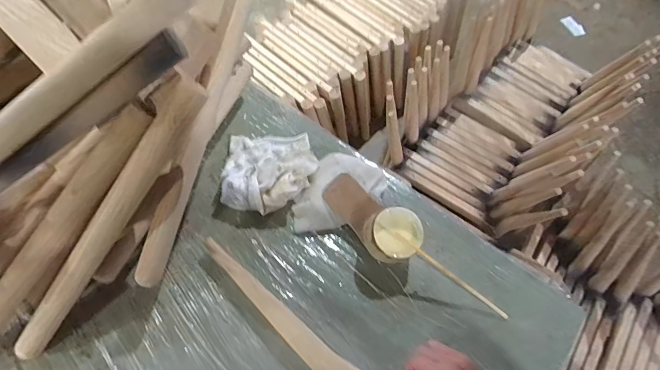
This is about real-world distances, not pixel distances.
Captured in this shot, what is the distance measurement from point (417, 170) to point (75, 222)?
925mm

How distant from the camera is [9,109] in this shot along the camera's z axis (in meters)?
0.42

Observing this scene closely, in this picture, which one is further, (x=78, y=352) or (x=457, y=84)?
(x=457, y=84)

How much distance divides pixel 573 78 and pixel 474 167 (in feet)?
1.86

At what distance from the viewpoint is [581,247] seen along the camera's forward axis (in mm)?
1006

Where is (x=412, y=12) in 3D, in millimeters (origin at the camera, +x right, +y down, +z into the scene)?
(313, -653, 1470)

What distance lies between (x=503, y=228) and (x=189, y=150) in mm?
902

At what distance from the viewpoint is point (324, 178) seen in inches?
25.04

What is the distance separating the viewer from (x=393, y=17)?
1.45m

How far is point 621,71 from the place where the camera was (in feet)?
3.78

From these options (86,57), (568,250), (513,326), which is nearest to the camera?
(86,57)

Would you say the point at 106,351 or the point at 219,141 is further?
the point at 219,141

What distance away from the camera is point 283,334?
535 mm

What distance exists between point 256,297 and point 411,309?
0.23m

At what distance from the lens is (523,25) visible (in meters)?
1.40

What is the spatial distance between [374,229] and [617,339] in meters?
0.87

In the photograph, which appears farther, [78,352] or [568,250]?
[568,250]

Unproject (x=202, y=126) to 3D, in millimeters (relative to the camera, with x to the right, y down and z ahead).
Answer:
(-179, -82, 547)

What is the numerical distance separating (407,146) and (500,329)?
0.74 metres

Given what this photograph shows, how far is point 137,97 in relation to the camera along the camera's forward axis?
1.552ft

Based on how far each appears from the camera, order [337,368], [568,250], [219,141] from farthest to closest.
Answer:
[568,250] > [219,141] > [337,368]

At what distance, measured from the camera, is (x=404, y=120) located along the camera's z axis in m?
1.14

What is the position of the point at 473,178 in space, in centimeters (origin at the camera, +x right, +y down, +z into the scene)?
(43.9, -2.0, 118.8)
